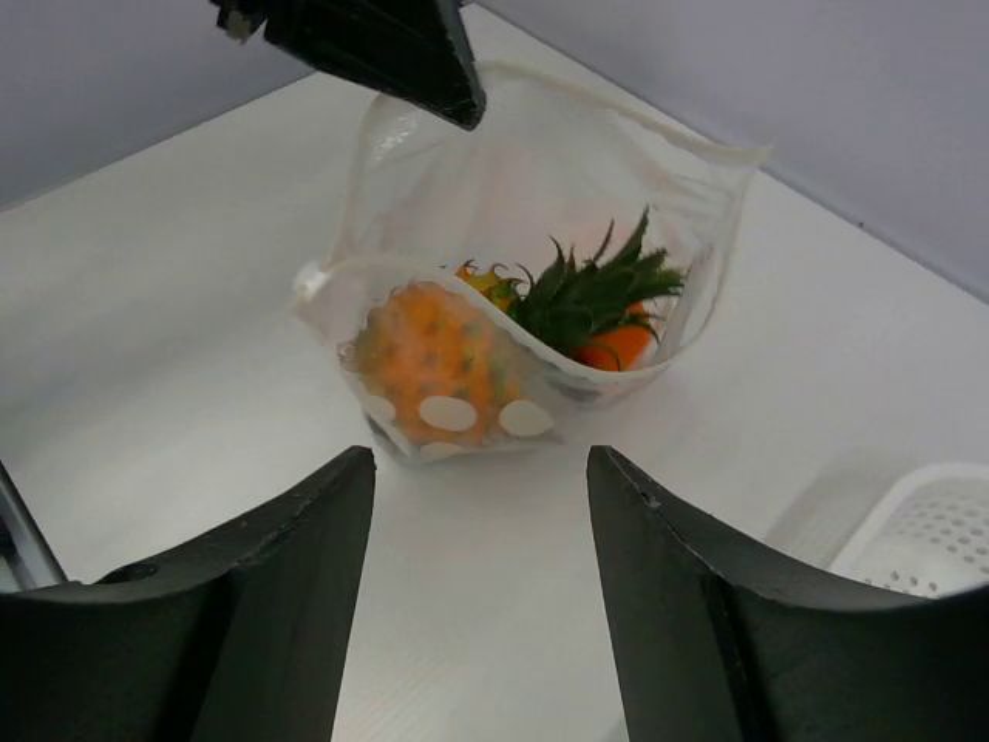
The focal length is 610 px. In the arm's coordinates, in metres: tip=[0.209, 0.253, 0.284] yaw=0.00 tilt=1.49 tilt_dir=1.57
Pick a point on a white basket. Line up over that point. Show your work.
White basket: at (921, 541)
Spot straight below the gripper: (465, 664)
Offset right in the picture: about 0.303 m
Offset up in the picture: about 0.073 m
Picture right, in the arm's axes = (cos(yaw), sin(yaw)) = (cos(0.00), sin(0.00)) = (1.000, 0.000)
Picture up, in the arm's axes = (-sin(yaw), cos(yaw)) = (0.000, 1.000)
Move = offset right * picture right + offset up * picture up = 0.303 * (1.000, 0.000) + 0.073 * (0.000, 1.000) = (0.303, 0.073) m
New position = tip + move = (0.209, 0.253) + (0.303, 0.073) = (0.512, 0.326) m
Distance to move = sqrt(0.303^2 + 0.073^2) = 0.312 m
Lined up to begin with (within 0.02 m)? 0.312 >= 0.02, so no
